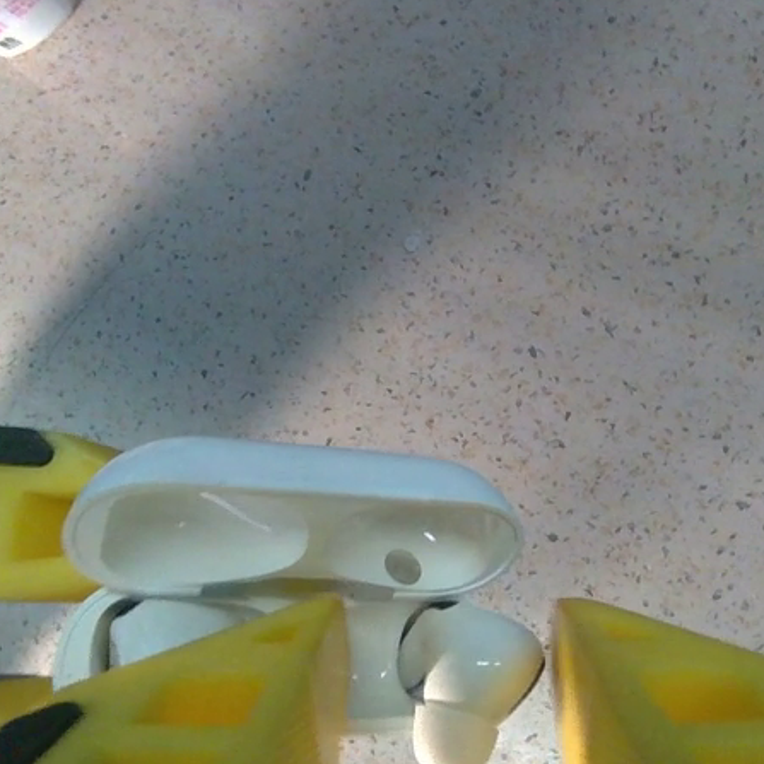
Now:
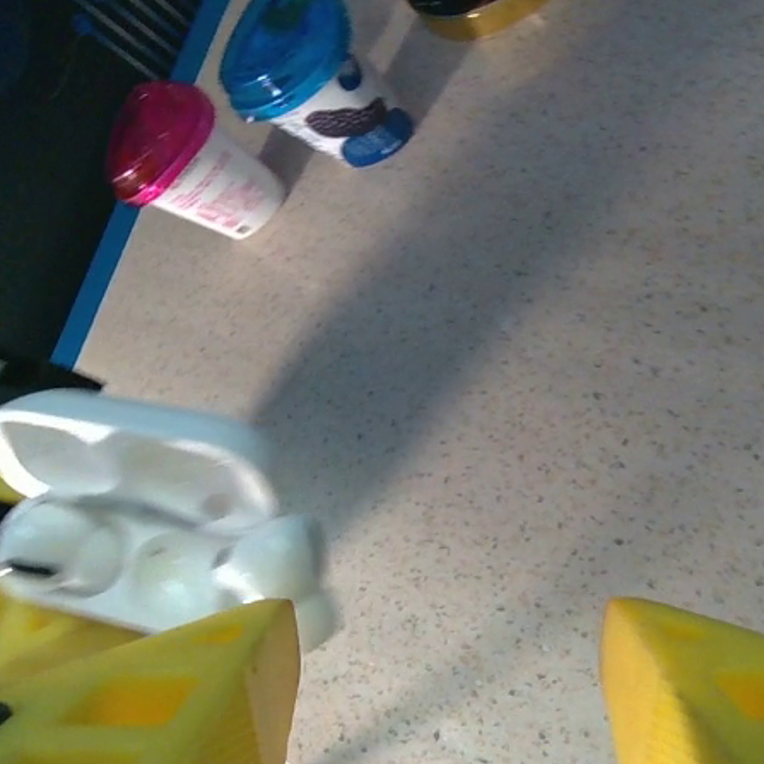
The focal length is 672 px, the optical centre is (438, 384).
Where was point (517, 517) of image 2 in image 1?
hidden
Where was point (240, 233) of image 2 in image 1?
[4, 47]
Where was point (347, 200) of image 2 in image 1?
[178, 24]
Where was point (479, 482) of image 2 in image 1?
[373, 449]
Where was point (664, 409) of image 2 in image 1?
[617, 378]
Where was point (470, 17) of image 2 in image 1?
out of view
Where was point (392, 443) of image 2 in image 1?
[251, 386]
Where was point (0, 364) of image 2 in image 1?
out of view
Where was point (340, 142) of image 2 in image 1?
out of view
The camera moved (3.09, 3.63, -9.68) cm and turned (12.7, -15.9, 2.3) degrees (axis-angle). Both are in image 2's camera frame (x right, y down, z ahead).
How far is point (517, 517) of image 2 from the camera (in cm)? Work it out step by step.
In image 1: hidden, so can't triangulate
Depth by eye ≈ 35.1 cm
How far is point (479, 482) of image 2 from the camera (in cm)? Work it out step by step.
In image 1: (373, 449)
Lens distortion: small
Corrected for the turn = (373, 449) rotated by (-12.7, 15.9, -2.3) degrees = (569, 607)
Parallax in y = 607 - 482 = 125 px
Pixels from centre = 607 - 384 = 223 px
Depth = (focal length * move down - pixels from centre * move ahead) / parallax = (672 * 3.63 - 223 * (-9.68)) / 125 = (2439.36 - (-2158.64)) / 125 = 4598 / 125 = 36.8 cm
